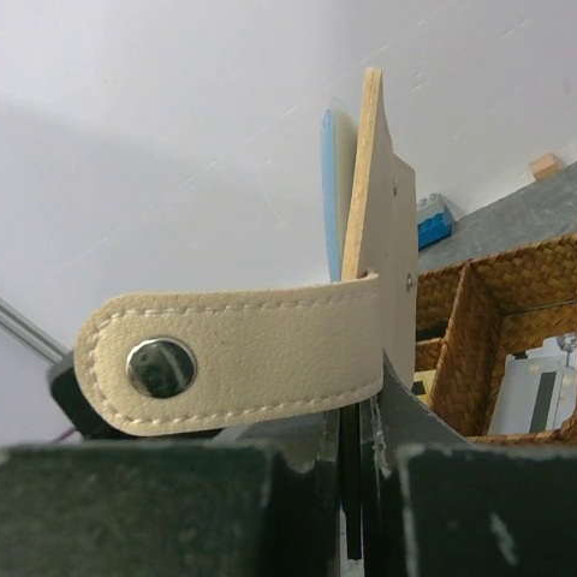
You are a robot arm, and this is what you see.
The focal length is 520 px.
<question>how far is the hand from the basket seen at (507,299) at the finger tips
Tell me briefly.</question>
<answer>Around 371 mm to the basket.</answer>
